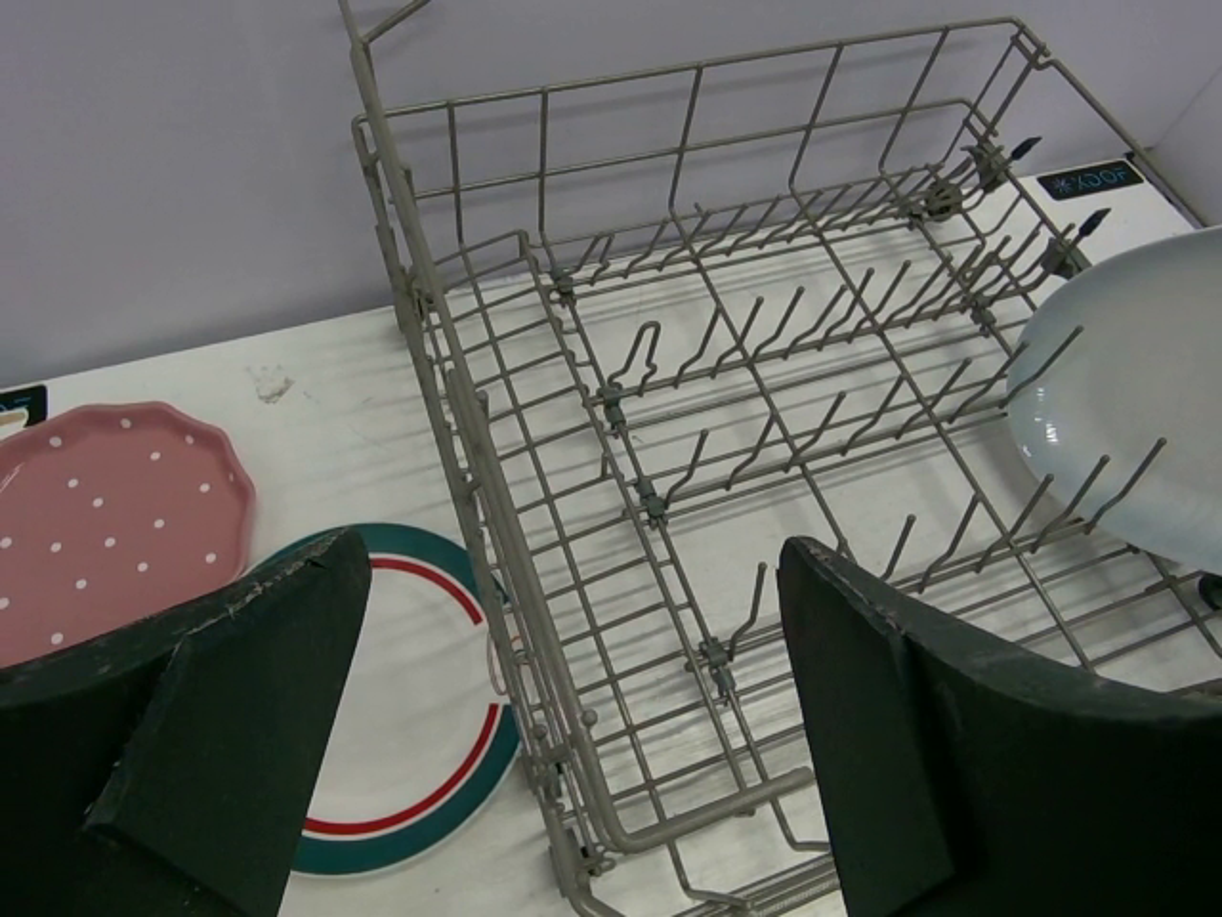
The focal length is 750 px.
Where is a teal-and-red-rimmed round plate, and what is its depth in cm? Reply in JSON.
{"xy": [422, 746], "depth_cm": 42.5}
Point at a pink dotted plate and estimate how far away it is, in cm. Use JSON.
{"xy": [125, 497], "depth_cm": 48.3}
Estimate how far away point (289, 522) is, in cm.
49.2
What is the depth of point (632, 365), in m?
0.558
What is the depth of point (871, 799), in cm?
9.9
